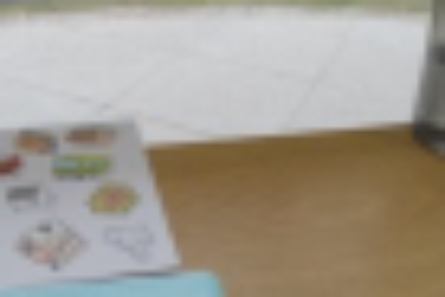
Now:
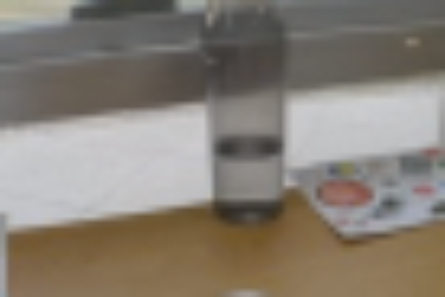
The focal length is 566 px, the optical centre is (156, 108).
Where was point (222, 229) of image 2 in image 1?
[432, 164]
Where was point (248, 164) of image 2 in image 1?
out of view
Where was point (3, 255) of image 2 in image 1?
[150, 185]
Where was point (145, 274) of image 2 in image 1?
[369, 225]
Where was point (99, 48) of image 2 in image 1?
out of view
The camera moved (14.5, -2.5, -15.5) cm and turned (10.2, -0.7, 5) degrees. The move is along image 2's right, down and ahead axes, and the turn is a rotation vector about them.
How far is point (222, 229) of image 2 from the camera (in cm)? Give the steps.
Match in image 1: (432, 164)
Lens distortion: too large to triangulate
Depth ≈ 50.5 cm
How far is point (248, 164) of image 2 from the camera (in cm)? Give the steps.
Match in image 1: out of view, so can't triangulate
Depth ≈ 49.1 cm
